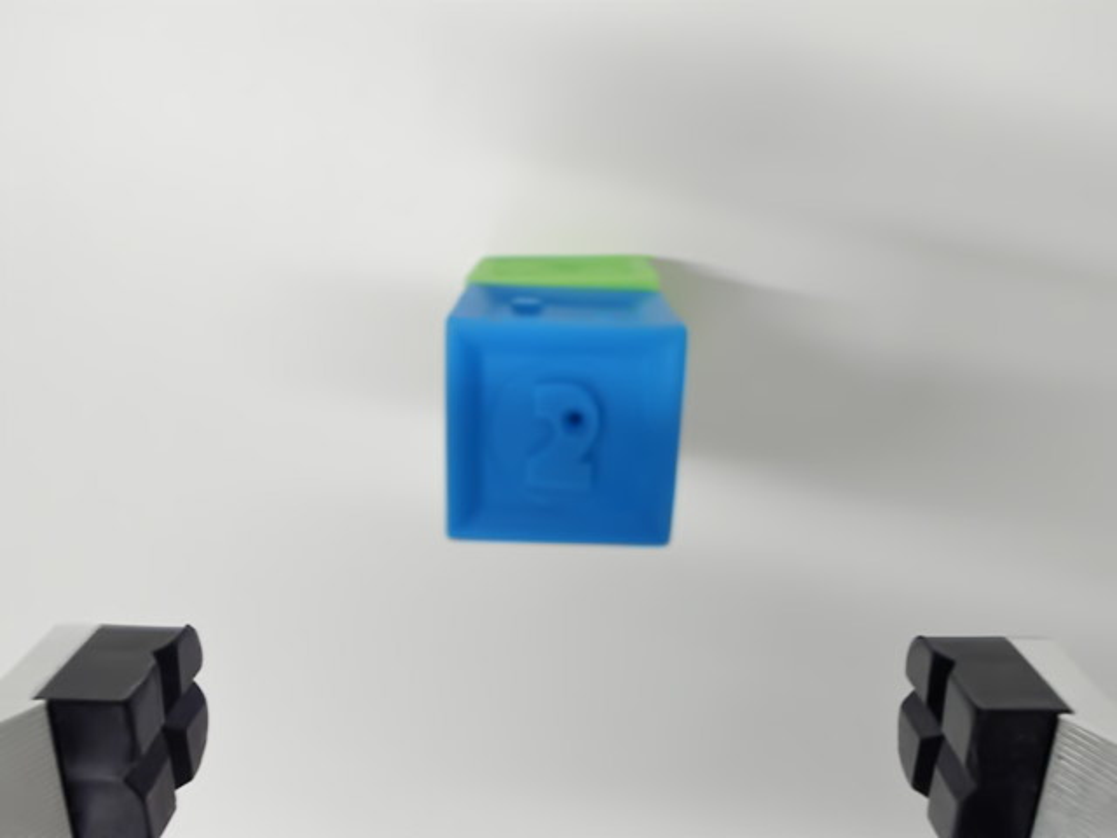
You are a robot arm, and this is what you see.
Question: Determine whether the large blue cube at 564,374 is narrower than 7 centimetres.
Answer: yes

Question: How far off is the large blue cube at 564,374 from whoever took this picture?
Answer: 19.7 centimetres

